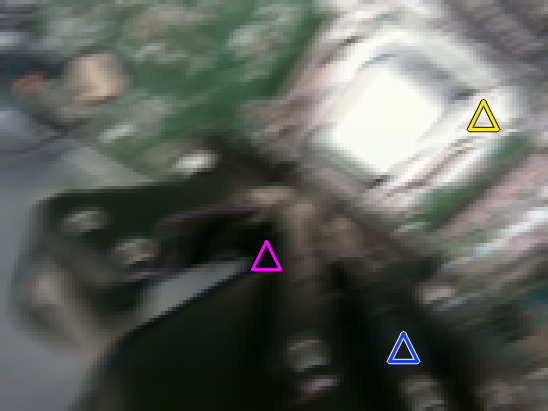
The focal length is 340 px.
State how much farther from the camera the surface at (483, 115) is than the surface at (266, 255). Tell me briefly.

I'd say 3.2 centimeters.

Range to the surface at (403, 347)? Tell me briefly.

It's about 7.4 centimeters away.

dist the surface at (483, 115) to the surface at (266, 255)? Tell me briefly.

They're about 10.7 centimeters apart.

